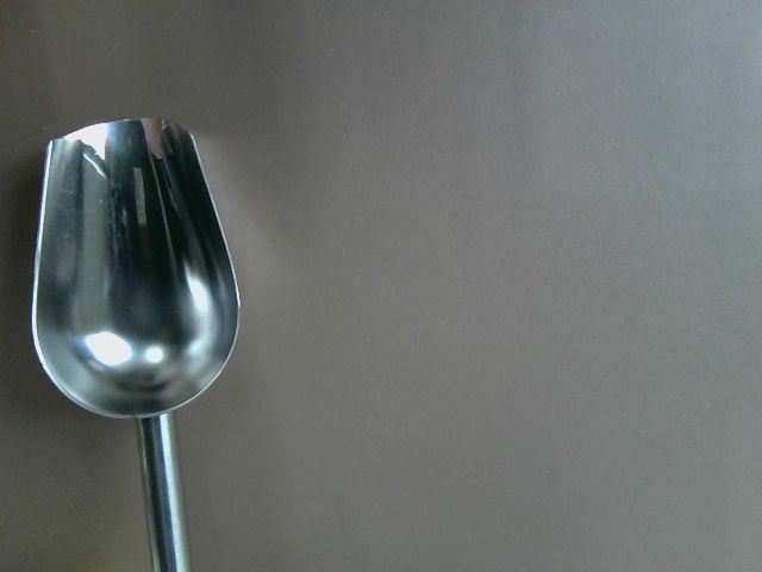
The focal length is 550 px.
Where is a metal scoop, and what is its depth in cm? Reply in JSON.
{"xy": [136, 303], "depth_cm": 27.7}
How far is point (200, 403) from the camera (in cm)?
31.2
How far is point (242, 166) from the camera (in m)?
0.292
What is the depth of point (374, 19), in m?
0.286
